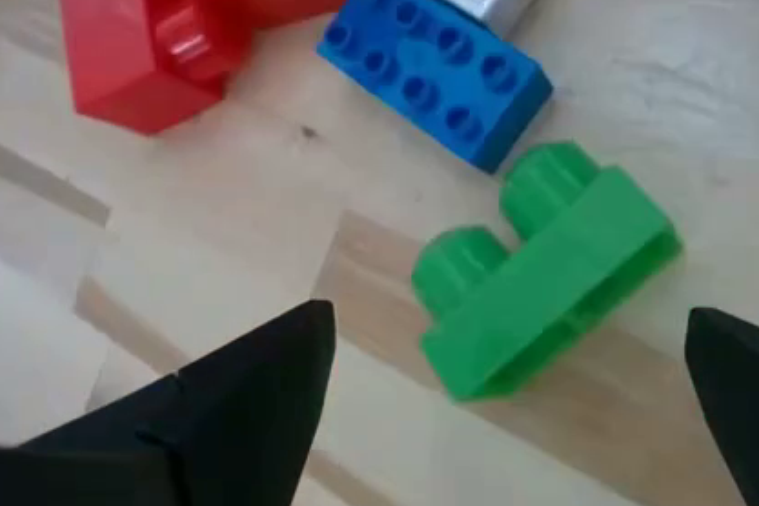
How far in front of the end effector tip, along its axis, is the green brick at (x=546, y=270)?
Approximately 2.7 cm

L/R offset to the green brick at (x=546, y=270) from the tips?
1.0 cm to the right

